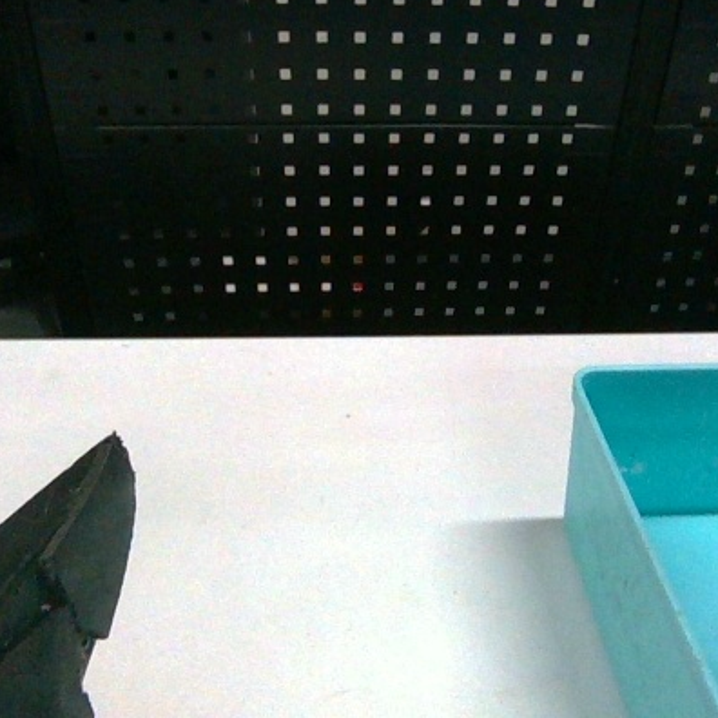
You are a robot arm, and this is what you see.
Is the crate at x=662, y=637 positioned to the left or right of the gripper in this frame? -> right
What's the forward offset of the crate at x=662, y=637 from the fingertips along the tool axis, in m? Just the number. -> 0.088
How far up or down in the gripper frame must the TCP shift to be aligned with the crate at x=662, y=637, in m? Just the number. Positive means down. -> +0.166
